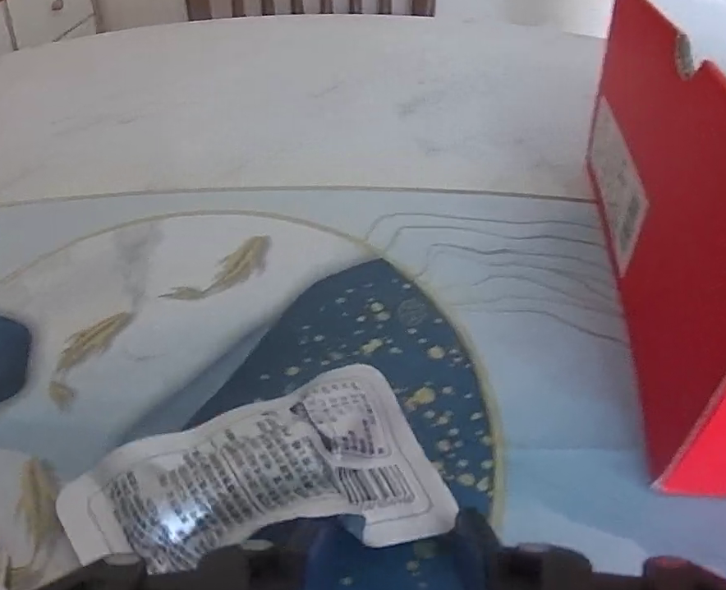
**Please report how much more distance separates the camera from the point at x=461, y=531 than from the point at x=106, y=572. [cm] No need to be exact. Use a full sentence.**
Subtracting the depth of the point at x=106, y=572 from that of the point at x=461, y=531 gives 3 centimeters.

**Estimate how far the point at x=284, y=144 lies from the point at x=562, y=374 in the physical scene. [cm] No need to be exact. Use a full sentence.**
The Euclidean distance from the point at x=562, y=374 to the point at x=284, y=144 measures 20 centimeters.

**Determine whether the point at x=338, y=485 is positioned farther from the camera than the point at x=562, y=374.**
No.

